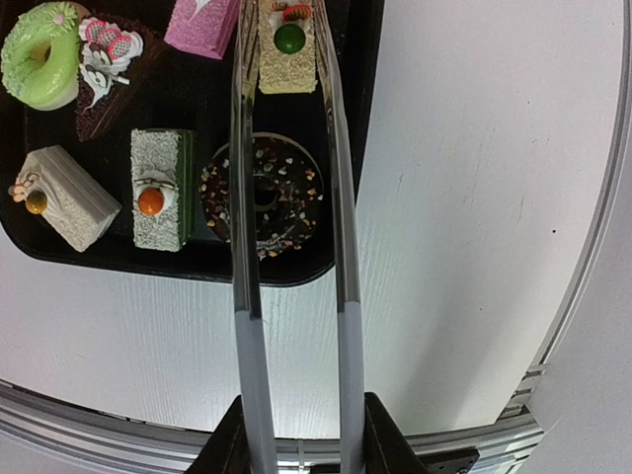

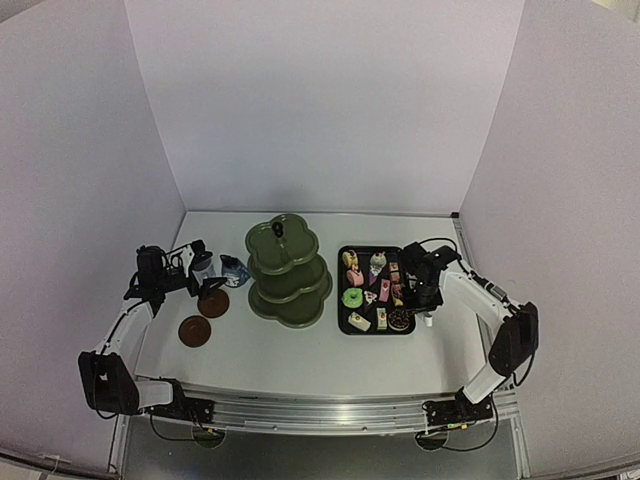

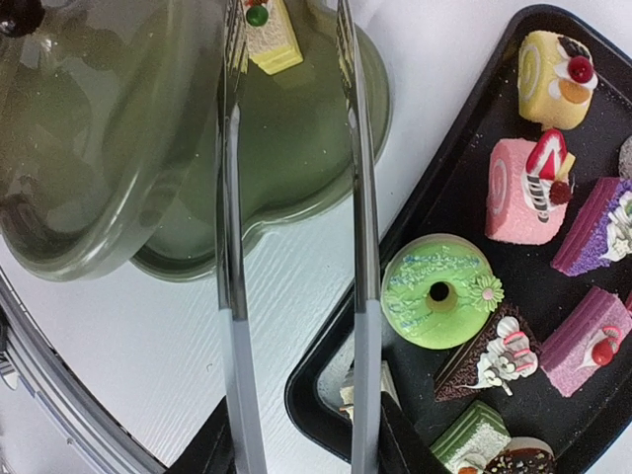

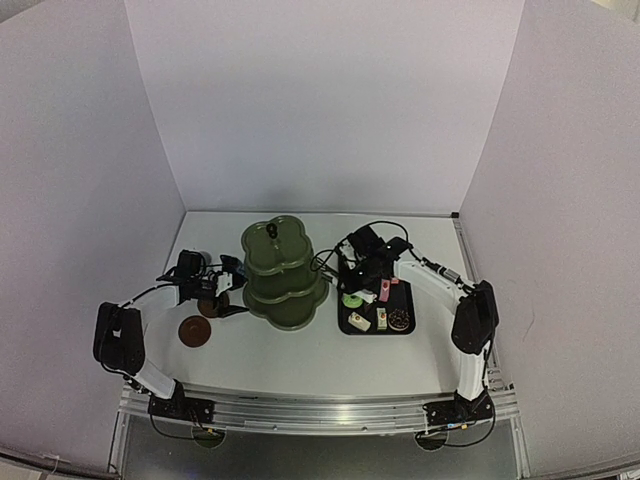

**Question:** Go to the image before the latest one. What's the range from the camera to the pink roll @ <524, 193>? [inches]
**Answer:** 5.6 inches.

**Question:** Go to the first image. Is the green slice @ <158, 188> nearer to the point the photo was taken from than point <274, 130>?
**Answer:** Yes.

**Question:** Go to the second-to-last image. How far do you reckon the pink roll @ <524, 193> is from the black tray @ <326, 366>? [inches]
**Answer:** 6.7 inches.

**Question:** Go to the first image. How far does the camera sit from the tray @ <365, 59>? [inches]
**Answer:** 6.2 inches.

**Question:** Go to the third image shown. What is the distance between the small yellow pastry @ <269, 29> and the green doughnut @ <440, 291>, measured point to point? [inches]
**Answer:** 7.8 inches.

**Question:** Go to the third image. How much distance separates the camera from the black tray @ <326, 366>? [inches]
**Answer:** 8.9 inches.

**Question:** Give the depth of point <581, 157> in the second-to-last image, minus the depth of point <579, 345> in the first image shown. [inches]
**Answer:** -4.1 inches.

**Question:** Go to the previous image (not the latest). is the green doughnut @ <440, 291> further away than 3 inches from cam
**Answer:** Yes.

